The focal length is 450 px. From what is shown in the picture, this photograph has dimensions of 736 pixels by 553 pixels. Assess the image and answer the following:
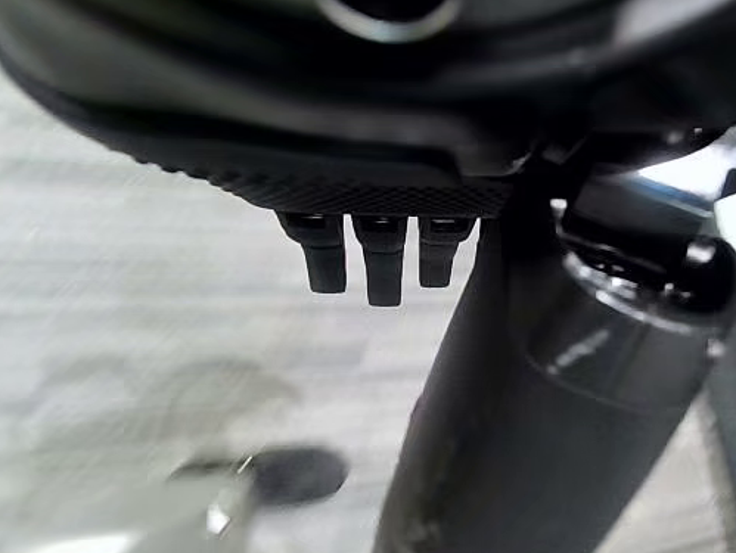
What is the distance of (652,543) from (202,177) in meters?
0.805

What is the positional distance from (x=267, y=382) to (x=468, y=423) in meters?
0.531

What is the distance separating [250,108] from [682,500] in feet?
2.791

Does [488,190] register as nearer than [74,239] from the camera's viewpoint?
Yes

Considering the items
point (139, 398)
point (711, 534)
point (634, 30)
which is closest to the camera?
point (634, 30)

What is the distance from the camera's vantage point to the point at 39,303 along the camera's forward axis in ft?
1.788

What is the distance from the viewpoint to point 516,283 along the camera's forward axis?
59 mm

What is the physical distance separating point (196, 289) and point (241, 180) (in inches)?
21.09

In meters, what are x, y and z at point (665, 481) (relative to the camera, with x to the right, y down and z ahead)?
(0.463, 0.320, 0.637)

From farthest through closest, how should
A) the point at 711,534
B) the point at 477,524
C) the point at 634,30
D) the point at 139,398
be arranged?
the point at 711,534
the point at 139,398
the point at 477,524
the point at 634,30

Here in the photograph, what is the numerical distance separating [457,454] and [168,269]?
1.884 feet

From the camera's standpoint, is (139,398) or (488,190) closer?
(488,190)

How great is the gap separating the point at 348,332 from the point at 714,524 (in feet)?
2.151

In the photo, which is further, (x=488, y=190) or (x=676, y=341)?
(x=488, y=190)

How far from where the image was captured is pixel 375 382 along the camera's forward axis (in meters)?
0.590

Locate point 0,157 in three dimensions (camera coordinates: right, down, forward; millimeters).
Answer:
(-413, -134, 580)

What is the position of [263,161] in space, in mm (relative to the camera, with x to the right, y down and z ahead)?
(-14, -16, 66)

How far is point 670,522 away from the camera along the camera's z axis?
620mm

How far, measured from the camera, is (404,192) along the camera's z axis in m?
0.075

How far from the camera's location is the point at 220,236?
0.603 meters

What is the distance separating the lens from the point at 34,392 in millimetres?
519

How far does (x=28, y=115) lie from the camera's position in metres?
0.600

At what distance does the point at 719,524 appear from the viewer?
2.087 ft
